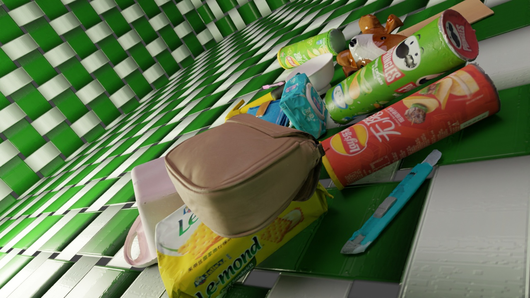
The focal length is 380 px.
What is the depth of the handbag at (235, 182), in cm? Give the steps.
Endpoints: (184, 204), (315, 139)
True size ~ 17.3 cm
Apparent size = sqrt((315 - 184)**2 + (204 - 139)**2) = 146 px
Depth = focal length * true size / apparent size = 380 * 17.3 / 146 = 45.0 cm
